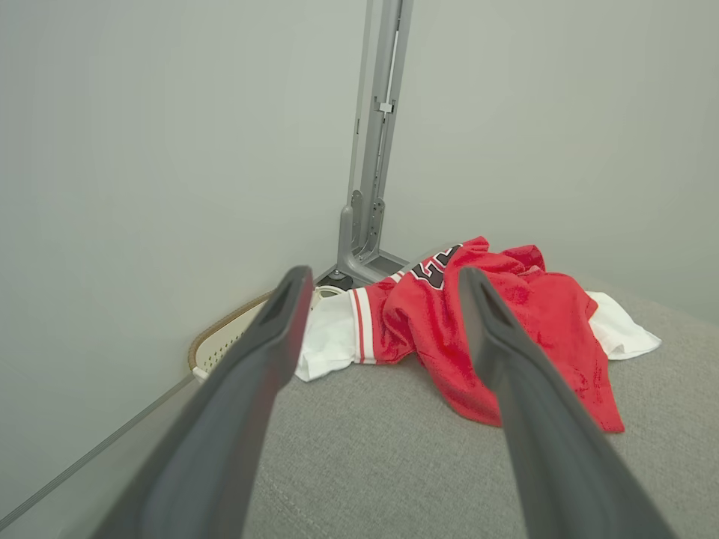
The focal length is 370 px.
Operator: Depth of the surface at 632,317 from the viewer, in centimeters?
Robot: It's 43.6 cm away.
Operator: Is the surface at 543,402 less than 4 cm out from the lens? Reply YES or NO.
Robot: NO
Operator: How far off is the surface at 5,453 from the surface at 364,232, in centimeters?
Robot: Around 82.7 cm.
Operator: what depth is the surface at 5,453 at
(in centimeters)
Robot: I'd say 41.6 cm.
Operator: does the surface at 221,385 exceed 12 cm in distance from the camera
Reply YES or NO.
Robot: NO
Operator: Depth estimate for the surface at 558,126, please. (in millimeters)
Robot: 723 mm or so.
